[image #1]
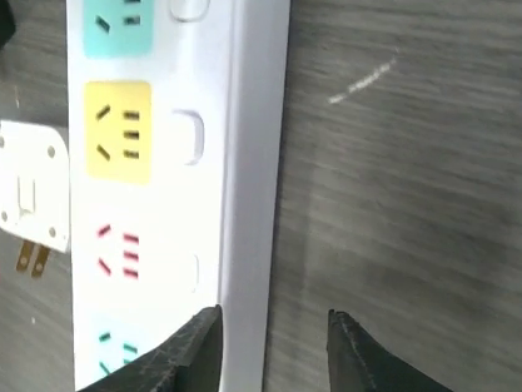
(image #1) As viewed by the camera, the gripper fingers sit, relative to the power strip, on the right.
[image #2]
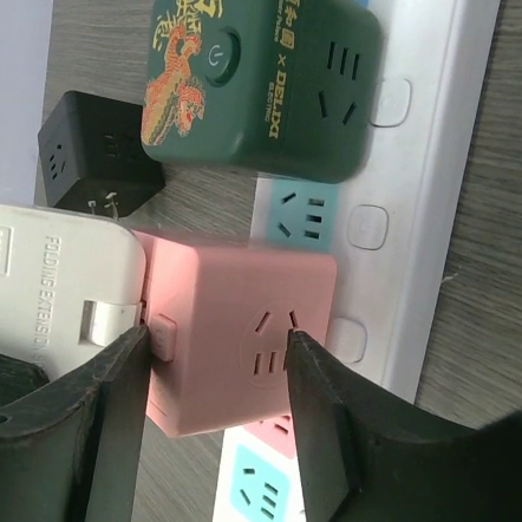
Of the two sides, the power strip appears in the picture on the right.
